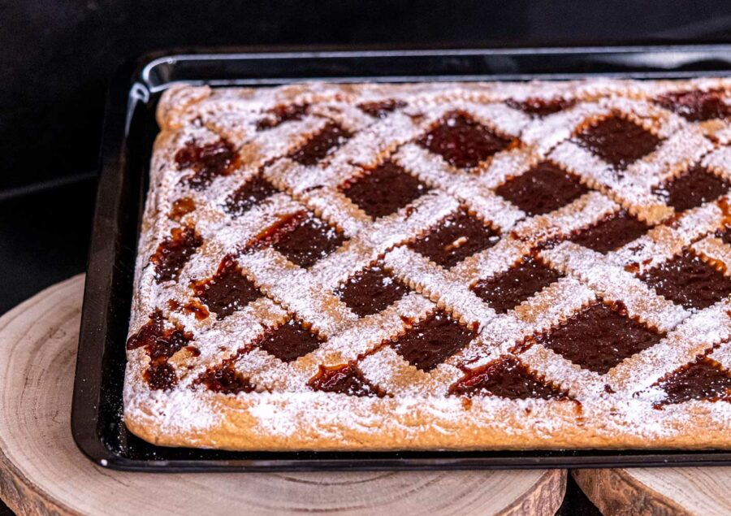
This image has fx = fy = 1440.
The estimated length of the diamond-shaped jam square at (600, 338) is 63 mm.
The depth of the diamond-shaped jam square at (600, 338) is 724 mm.
